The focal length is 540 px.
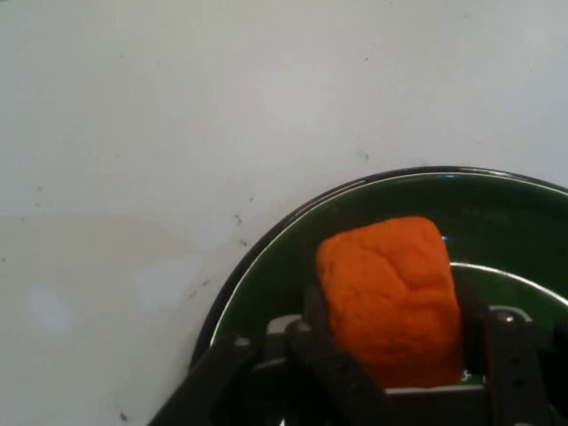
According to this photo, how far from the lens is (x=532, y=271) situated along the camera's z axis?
0.816 feet

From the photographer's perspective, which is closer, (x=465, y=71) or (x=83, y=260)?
(x=83, y=260)

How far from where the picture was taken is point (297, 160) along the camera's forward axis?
0.286 metres

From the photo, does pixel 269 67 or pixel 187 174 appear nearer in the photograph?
pixel 187 174

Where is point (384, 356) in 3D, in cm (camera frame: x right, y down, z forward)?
(2.8, 4.1, 15.2)

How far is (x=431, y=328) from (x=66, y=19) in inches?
11.65

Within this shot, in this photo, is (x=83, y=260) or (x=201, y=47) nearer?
(x=83, y=260)

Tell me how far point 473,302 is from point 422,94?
20.1 cm

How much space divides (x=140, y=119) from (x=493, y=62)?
22.8 cm

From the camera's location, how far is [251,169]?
27.9 centimetres

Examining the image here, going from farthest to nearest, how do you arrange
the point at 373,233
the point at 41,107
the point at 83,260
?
the point at 41,107 → the point at 83,260 → the point at 373,233

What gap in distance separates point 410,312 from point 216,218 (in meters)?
0.127

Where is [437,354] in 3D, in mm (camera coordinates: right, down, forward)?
(43, 40, 152)

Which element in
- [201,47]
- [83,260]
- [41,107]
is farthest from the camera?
[201,47]

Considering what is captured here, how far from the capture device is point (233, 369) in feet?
0.405

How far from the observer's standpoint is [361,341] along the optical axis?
6.02 inches

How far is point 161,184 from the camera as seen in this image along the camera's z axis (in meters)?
0.266

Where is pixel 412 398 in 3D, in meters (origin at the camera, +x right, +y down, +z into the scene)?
(0.027, 0.039, 0.113)

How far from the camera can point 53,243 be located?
0.240 meters

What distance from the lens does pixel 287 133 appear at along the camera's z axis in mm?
297

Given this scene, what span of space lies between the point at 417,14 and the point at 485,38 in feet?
0.160

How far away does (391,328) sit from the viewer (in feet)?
0.499

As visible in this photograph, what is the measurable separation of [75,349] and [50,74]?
167 mm
